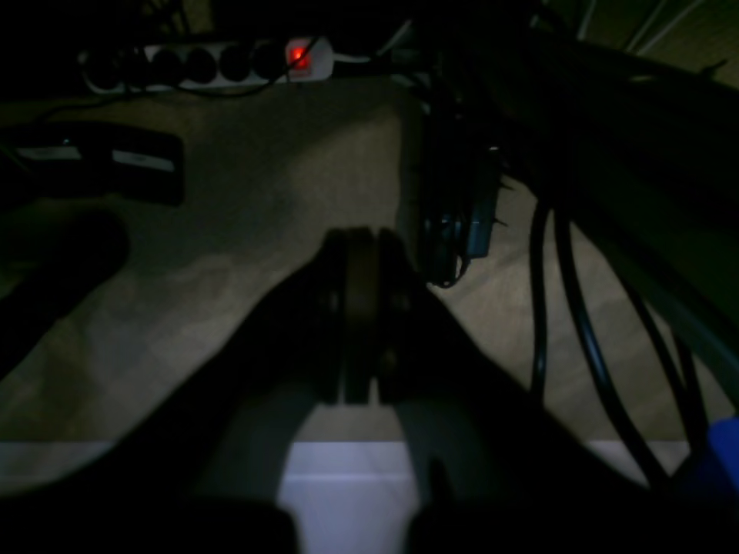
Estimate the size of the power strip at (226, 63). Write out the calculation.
True size ≈ 31.4 cm
Opposite edges: (82, 73), (333, 57)
Apparent size = sqrt((333 - 82)^2 + (73 - 57)^2) = 252 px
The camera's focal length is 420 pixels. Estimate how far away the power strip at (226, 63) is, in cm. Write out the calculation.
Depth = focal length * true size / apparent size = 420 * 31.4 / 252 = 52.3 cm
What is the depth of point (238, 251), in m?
0.77
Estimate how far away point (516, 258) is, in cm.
82.1
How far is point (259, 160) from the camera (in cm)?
67.8
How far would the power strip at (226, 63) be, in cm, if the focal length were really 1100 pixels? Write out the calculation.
Depth = focal length * true size / apparent size = 1100 * 31.4 / 252 = 137.1 cm
